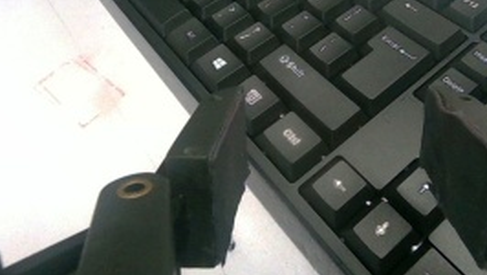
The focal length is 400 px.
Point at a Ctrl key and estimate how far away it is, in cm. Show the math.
Pixel: (290, 143)
Endpoints: (274, 125), (310, 167)
Size in pixels = √((310 - 274)² + (167 - 125)²) = 55 px
True size ≈ 2.0 cm
Distance from the camera = focal length × true size / size in pixels = 400 × 2.0 / 55 = 14.5 cm
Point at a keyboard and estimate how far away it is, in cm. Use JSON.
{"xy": [279, 6], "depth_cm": 18.1}
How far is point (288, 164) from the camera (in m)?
0.136
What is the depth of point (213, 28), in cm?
18.2
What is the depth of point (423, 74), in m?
0.157
